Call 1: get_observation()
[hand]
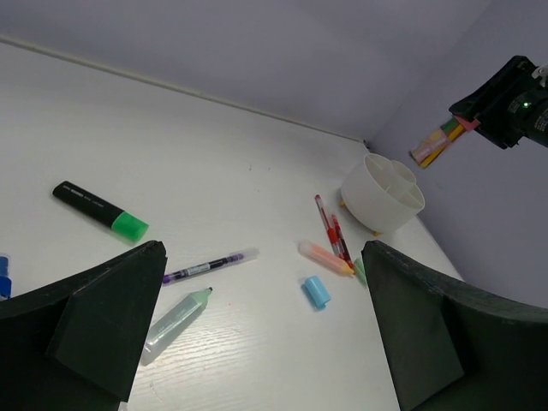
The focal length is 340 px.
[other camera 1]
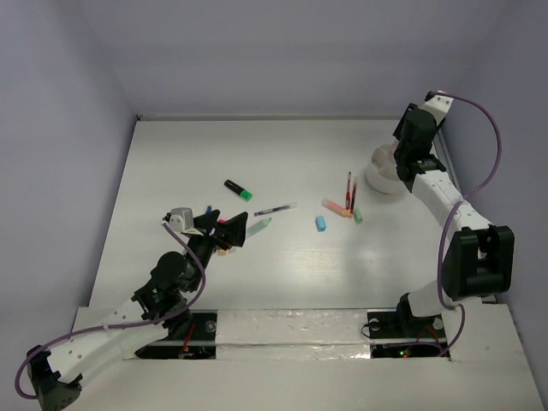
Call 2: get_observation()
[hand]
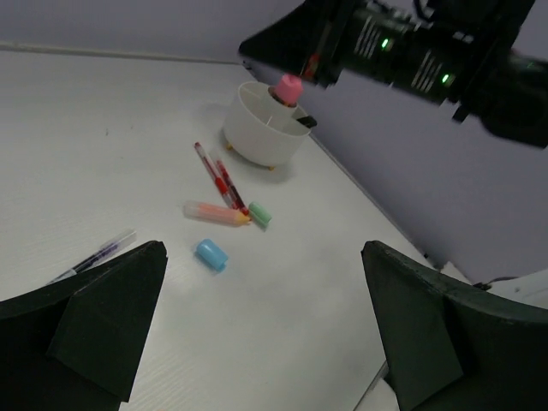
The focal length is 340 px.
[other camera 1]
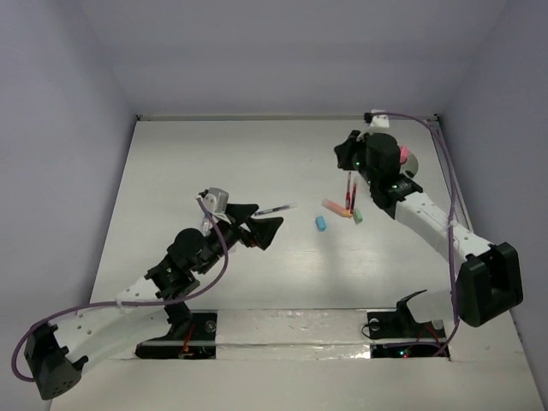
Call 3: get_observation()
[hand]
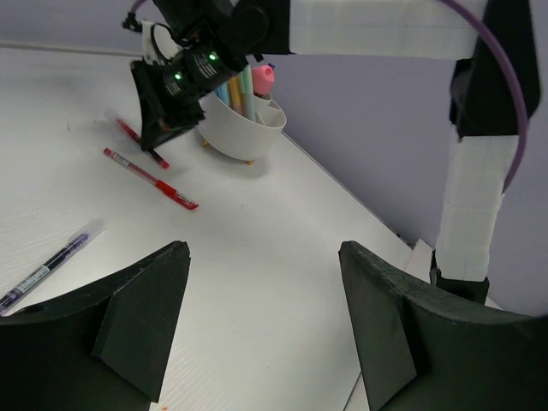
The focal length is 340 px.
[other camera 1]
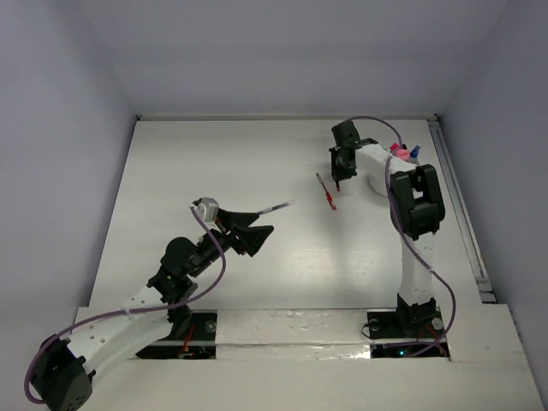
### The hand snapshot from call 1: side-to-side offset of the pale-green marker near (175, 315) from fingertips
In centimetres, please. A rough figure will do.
Left 10 cm.

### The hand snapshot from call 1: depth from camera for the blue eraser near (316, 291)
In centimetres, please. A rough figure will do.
Approx. 46 cm.

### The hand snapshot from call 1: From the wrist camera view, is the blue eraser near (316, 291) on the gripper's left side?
Nope.

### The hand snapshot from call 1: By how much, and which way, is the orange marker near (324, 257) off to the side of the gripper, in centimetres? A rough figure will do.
Right 8 cm.

